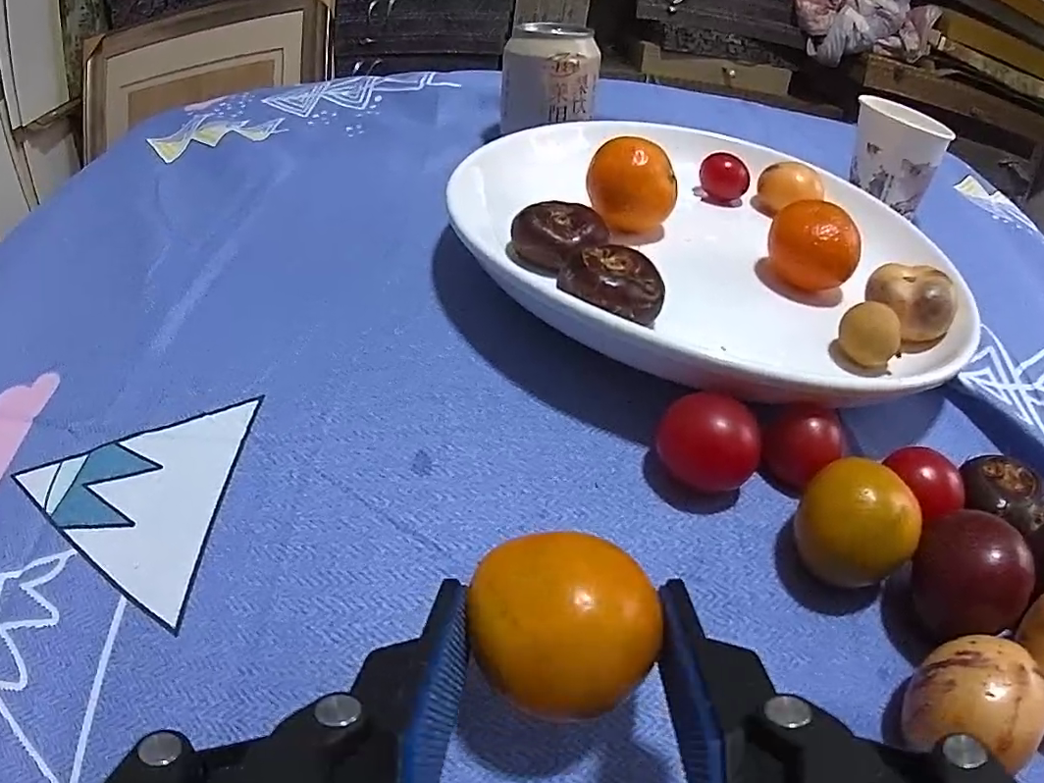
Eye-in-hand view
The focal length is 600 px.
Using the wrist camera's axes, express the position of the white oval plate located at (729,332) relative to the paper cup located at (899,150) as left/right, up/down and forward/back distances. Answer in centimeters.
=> 15.5 left, 14.9 down, 8.2 back
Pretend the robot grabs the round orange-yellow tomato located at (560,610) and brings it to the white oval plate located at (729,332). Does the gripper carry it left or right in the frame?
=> right
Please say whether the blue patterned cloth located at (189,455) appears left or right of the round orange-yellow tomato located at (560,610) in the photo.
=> left
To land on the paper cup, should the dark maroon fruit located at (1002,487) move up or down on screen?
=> up
